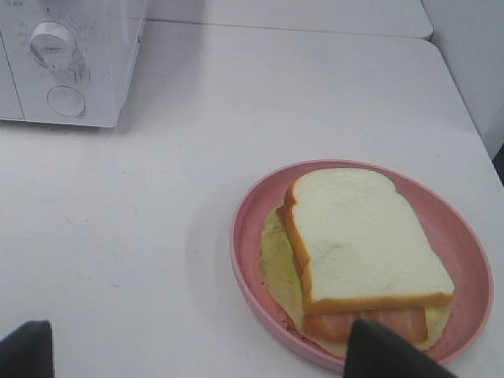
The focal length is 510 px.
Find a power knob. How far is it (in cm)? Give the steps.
Pixel: (53, 45)
Opposite edges: (43, 66), (63, 25)
Apparent span = sqrt((63 - 43)^2 + (66 - 25)^2) = 46 px
Real span: about 3.9 cm
Depth = focal length * real span / apparent span = 510 * 3.9 / 46 = 43.2 cm
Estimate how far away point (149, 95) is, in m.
0.582
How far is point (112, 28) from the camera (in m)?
0.457
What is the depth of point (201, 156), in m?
0.520
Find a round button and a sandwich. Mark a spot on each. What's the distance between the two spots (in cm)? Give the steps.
Round button: pixel (66, 102), depth: about 49.5 cm
Sandwich: pixel (347, 255), depth: about 37.8 cm
Gap in the image plane: about 27.7 cm
Depth gap = 49.5 - 37.8 = 11.7 cm
Straight-line distance = sqrt(gap in the image plane^2 + depth gap^2) = sqrt(27.7^2 + 11.7^2) = 30.1 cm
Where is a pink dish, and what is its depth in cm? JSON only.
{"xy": [453, 241], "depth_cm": 43.5}
